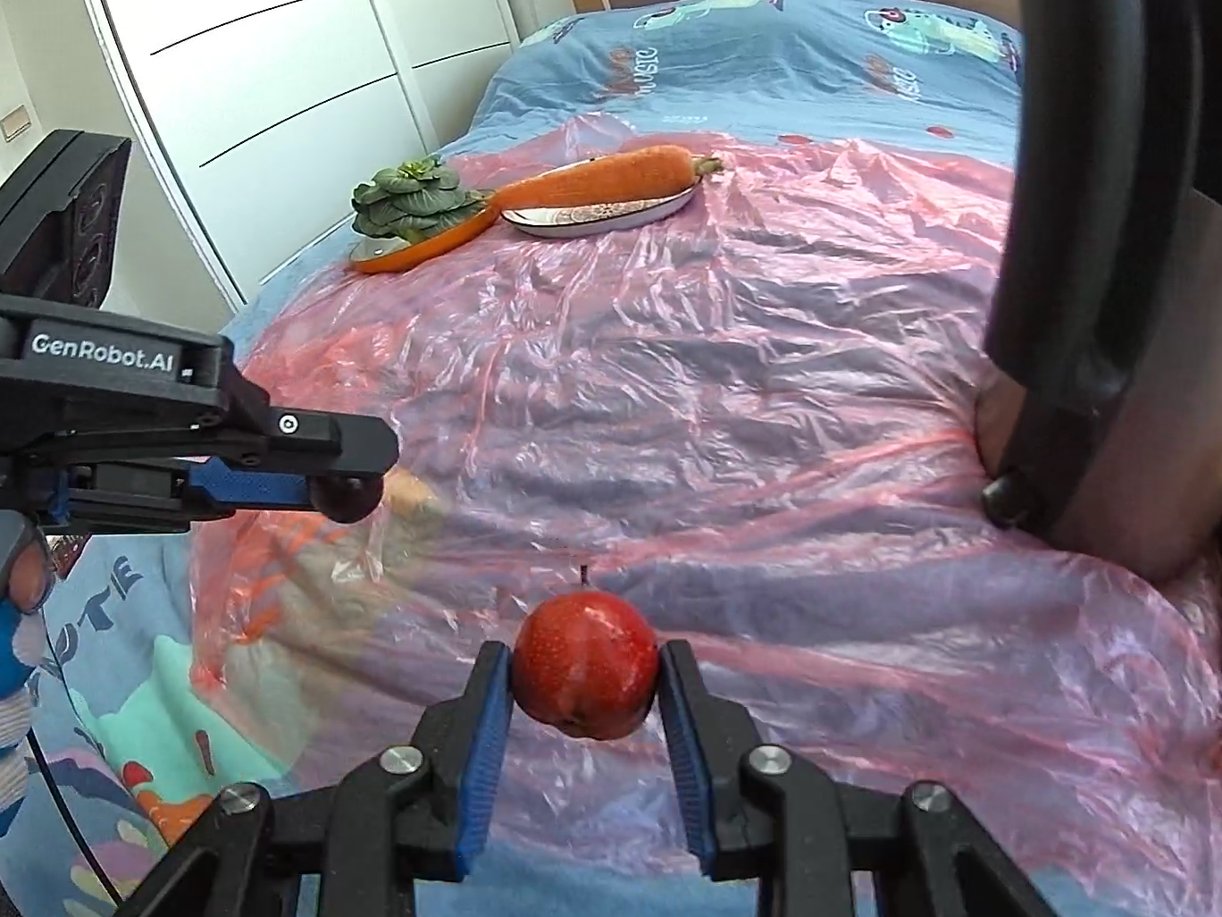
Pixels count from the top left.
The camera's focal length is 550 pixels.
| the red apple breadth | 0.03 m |
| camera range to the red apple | 0.11 m |
